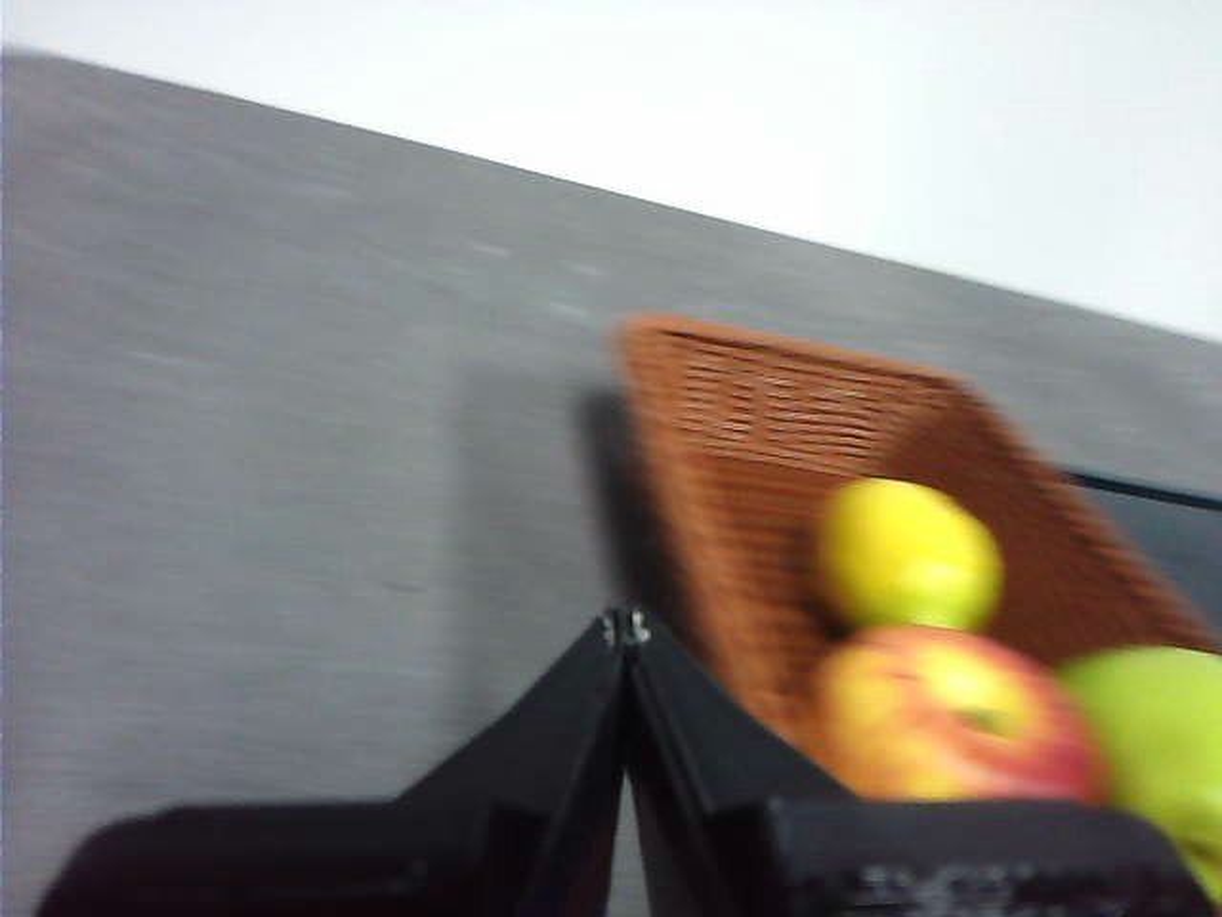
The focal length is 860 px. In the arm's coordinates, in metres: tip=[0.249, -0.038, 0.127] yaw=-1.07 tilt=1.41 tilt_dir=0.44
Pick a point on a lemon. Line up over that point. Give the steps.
Lemon: at (911, 554)
Where the gripper would land: below the picture
Offset right in the picture ≈ 0.121 m
Offset up in the picture ≈ 0.139 m
Picture right, in the arm's axes = (cos(yaw), sin(yaw)) = (cos(-1.07), sin(-1.07)) = (0.480, -0.877)
Picture up, in the arm's axes = (-sin(yaw), cos(yaw)) = (0.877, 0.480)
Move = offset right · picture right + offset up · picture up = 0.121 · (0.480, -0.877) + 0.139 · (0.877, 0.480) = (0.180, -0.039) m
New position = tip + move = (0.249, -0.038) + (0.180, -0.039) = (0.429, -0.077) m
Distance to move = √(0.180² + (-0.039)²) = 0.184 m
Lined up before moving (within 0.02 m)? 0.184 ≥ 0.02, so no
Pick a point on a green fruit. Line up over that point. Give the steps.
Green fruit: at (1154, 736)
Where the gripper would land: below the picture
Offset right in the picture ≈ 0.163 m
Offset up in the picture ≈ 0.064 m
Picture right, in the arm's axes = (cos(yaw), sin(yaw)) = (cos(-1.07), sin(-1.07)) = (0.480, -0.877)
Picture up, in the arm's axes = (-sin(yaw), cos(yaw)) = (0.877, 0.480)
Move = offset right · picture right + offset up · picture up = 0.163 · (0.480, -0.877) + 0.064 · (0.877, 0.480) = (0.134, -0.112) m
New position = tip + move = (0.249, -0.038) + (0.134, -0.112) = (0.383, -0.150) m
Distance to move = √(0.134² + (-0.112)²) = 0.175 m
Lined up before moving (within 0.02 m)? 0.175 ≥ 0.02, so no
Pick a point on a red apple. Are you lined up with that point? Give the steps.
Red apple: at (955, 719)
Where the gripper would land: below the picture
Offset right in the picture ≈ 0.102 m
Offset up in the picture ≈ 0.056 m
Picture right, in the arm's axes = (cos(yaw), sin(yaw)) = (cos(-1.07), sin(-1.07)) = (0.480, -0.877)
Picture up, in the arm's axes = (-sin(yaw), cos(yaw)) = (0.877, 0.480)
Move = offset right · picture right + offset up · picture up = 0.102 · (0.480, -0.877) + 0.056 · (0.877, 0.480) = (0.098, -0.063) m
New position = tip + move = (0.249, -0.038) + (0.098, -0.063) = (0.347, -0.101) m
Distance to move = √(0.098² + (-0.063)²) = 0.117 m
Lined up (within 0.02 m)? 0.117 ≥ 0.02, so no
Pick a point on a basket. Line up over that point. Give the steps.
Basket: at (764, 411)
Where the gripper would land: below the picture
Offset right in the picture ≈ 0.095 m
Offset up in the picture ≈ 0.272 m
Picture right, in the arm's axes = (cos(yaw), sin(yaw)) = (cos(-1.07), sin(-1.07)) = (0.480, -0.877)
Picture up, in the arm's axes = (-sin(yaw), cos(yaw)) = (0.877, 0.480)
Move = offset right · picture right + offset up · picture up = 0.095 · (0.480, -0.877) + 0.272 · (0.877, 0.480) = (0.284, 0.047) m
New position = tip + move = (0.249, -0.038) + (0.284, 0.047) = (0.533, 0.009) m
Distance to move = √(0.284² + 0.047²) = 0.288 m
Lined up before moving (within 0.02 m)? 0.288 ≥ 0.02, so no
